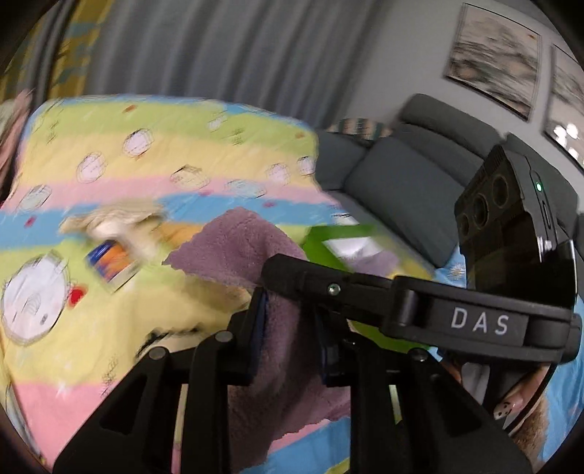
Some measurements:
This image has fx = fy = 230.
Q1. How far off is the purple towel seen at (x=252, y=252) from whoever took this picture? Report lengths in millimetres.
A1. approx. 138 mm

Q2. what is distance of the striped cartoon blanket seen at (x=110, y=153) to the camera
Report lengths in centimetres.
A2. approx. 38.6 cm

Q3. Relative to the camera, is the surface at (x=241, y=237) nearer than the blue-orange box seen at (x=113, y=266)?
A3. yes

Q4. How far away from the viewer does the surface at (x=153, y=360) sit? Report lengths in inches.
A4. approx. 2.4 in

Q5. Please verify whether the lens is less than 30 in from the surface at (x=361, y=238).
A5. yes

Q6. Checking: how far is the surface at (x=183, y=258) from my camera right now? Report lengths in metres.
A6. approx. 0.142 m

